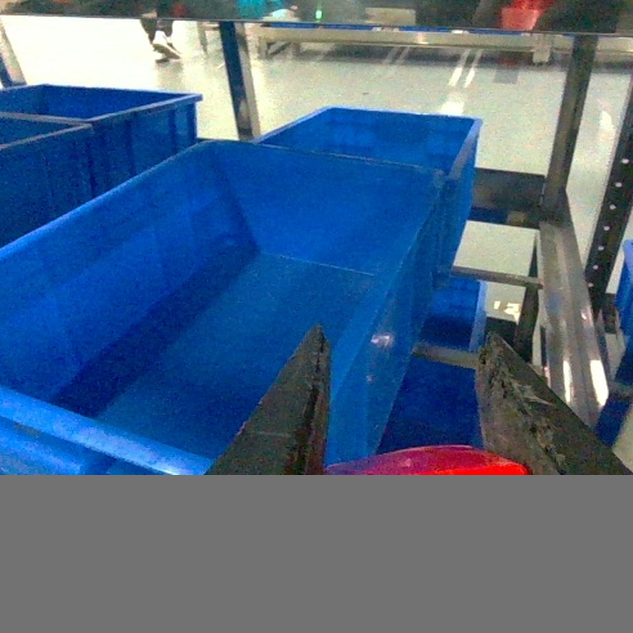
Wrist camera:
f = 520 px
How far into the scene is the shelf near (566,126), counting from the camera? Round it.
86 centimetres
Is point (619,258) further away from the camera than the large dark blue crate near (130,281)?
Yes
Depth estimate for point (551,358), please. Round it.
58 centimetres
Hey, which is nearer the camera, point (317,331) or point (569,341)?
Point (317,331)
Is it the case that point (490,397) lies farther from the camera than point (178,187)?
No
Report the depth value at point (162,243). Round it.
62 centimetres
